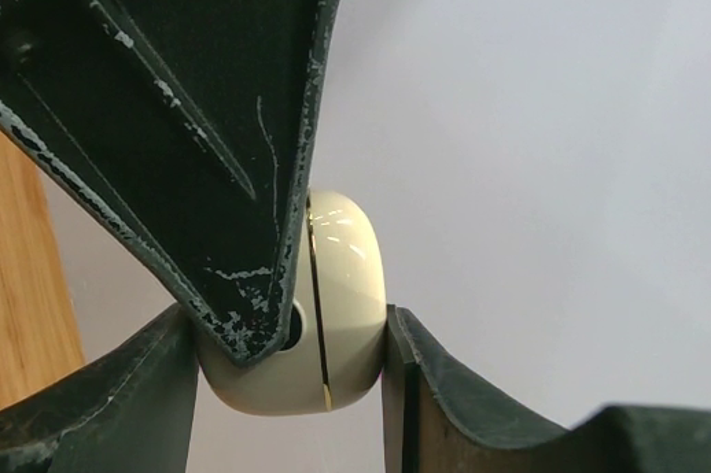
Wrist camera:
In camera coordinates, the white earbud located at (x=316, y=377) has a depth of thirteen centimetres.
